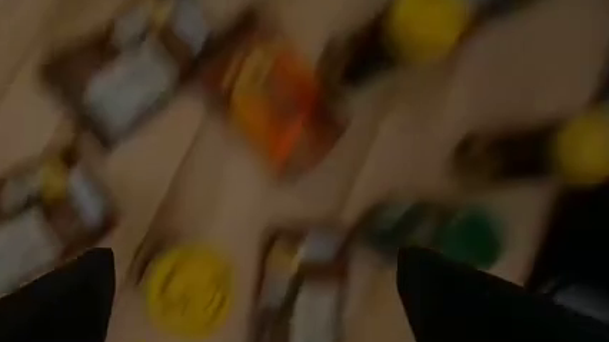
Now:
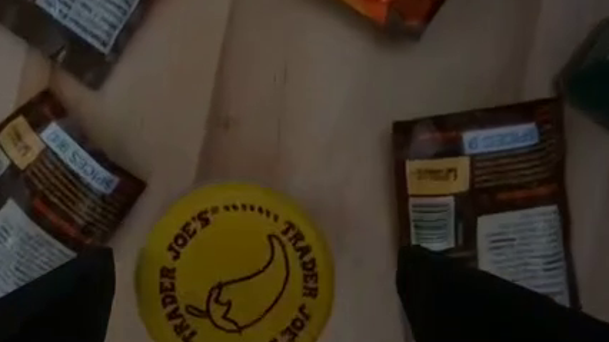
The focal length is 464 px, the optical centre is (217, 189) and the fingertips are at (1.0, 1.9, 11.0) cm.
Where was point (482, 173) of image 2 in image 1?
[306, 263]
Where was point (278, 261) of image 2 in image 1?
[209, 291]
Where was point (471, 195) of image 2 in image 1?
[297, 274]
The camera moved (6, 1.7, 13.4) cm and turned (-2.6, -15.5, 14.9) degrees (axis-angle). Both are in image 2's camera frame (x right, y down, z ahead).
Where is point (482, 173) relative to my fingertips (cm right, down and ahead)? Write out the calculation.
Same point in image 1: (306, 263)
Lens distortion: small
Corrected for the turn = (306, 263) rotated by (2.6, 15.5, -14.9) degrees = (460, 203)
Parallax in y = 203 − 173 = 30 px
Pixels from centre = 203 − 189 = 14 px
Depth = (focal length × move down − pixels from centre × move ahead) / parallax = (464 × 1.7 − 14 × 13.4) / 30 = (788.8 − 187.6) / 30 = 601.2 / 30 = 20.0 cm
Right of the camera = (x − centre x) × depth / focal length = (482 − 217) × 20.0 / 464 = 11.4 cm
Down from the camera = (y − centre y) × depth / focal length = (173 − 189) × 20.0 / 464 = -0.7 cm
From the fingertips = (right, down, depth) − fingertips = (11.4, -0.7, 20.0) − (1.0, 1.9, 11.0) = (10.4, -2.6, 9.0) cm
Is that point where the fingertips would close? no
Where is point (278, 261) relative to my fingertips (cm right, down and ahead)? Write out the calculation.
Same point in image 1: (209, 291)
Lens distortion: small
Corrected for the turn = (209, 291) rotated by (2.6, 15.5, -14.9) degrees = (360, 255)
Parallax in x = 360 − 278 = 82 px
Pixels from centre = 360 − 217 = 143 px
Depth = (focal length × move right − pixels from centre × move ahead) / parallax = (464 × 6 − 143 × 13.4) / 82 = (2784 − 1916.2) / 82 = 867.8 / 82 = 10.6 cm
Right of the camera = (x − centre x) × depth / focal length = (278 − 217) × 10.6 / 464 = 1.4 cm
Down from the camera = (y − centre y) × depth / focal length = (261 − 189) × 10.6 / 464 = 1.6 cm
From the fingertips = (right, down, depth) − fingertips = (1.4, 1.6, 10.6) − (1.0, 1.9, 11.0) = (0.4, -0.3, -0.4) cm
Is that point where the fingertips would close? yes
